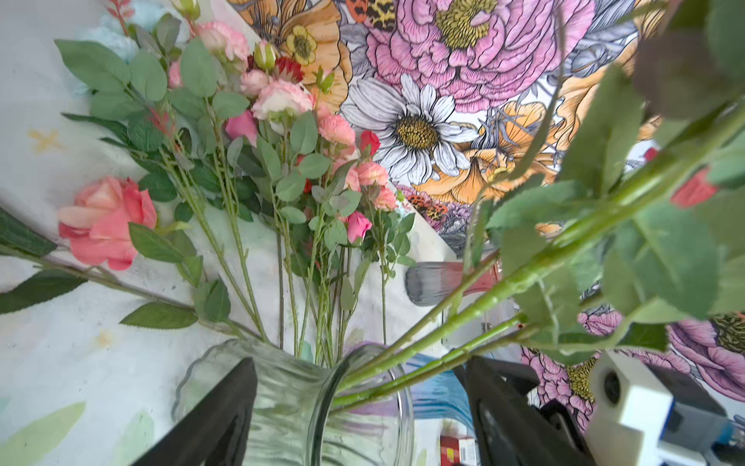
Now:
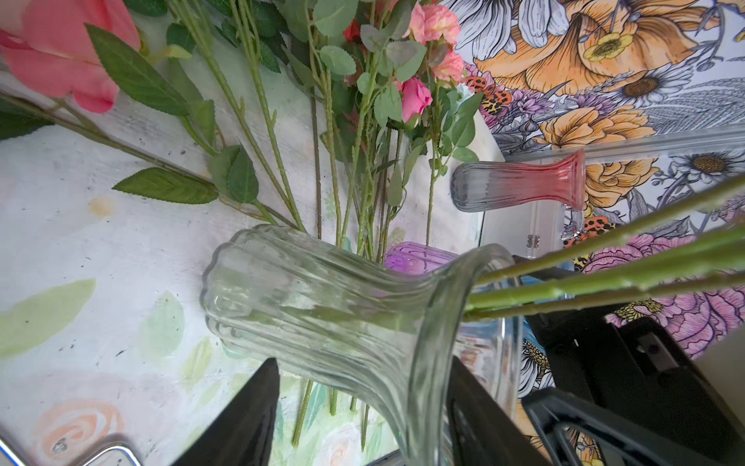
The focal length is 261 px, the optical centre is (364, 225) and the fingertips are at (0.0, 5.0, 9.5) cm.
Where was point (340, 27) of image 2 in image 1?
[294, 194]
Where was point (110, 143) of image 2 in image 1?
[121, 288]
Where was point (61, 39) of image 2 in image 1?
[108, 229]
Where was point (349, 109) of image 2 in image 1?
[306, 238]
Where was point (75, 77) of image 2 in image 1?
[110, 250]
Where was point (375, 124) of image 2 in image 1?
[326, 249]
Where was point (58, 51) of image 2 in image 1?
[103, 235]
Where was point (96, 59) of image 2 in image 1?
[127, 237]
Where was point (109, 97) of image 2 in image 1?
[130, 259]
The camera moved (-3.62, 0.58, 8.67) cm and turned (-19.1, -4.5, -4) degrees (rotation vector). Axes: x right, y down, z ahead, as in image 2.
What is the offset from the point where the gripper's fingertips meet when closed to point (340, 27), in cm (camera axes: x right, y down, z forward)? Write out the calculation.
In image 1: (294, 194)
Lens distortion: small, but non-square pixels can throw off triangulation
Depth by eye ≈ 21.2 cm
Right of the camera ≈ -1.9 cm
Down from the camera ≈ -15.1 cm
From the fingertips = (right, down, depth) - fingertips = (-1.9, -15.1, 21.2) - (0.0, 5.0, 9.5) = (-1.9, -20.1, 11.7) cm
Would closing now pinch that exact spot? no
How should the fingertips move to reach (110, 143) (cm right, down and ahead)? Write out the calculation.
In image 1: (121, 288)
Lens distortion: small
Corrected for the turn = (121, 288) rotated by (19.1, 4.5, 4) degrees = (159, 183)
Parallax in x = 159 - 110 = 49 px
Pixels from centre = 159 - 364 = -205 px
Depth = (focal length · move right - pixels from centre · move ahead) / parallax = (261 · (-3.62) - (-205) · 8.67) / 49 = (-944.82 - (-1777.35)) / 49 = 832.53 / 49 = 17.0 cm
Right of the camera ≈ -16.6 cm
Down from the camera ≈ -5.0 cm
From the fingertips = (right, down, depth) - fingertips = (-16.6, -5.0, 17.0) - (0.0, 5.0, 9.5) = (-16.6, -10.0, 7.5) cm
Would closing now pinch that exact spot? no
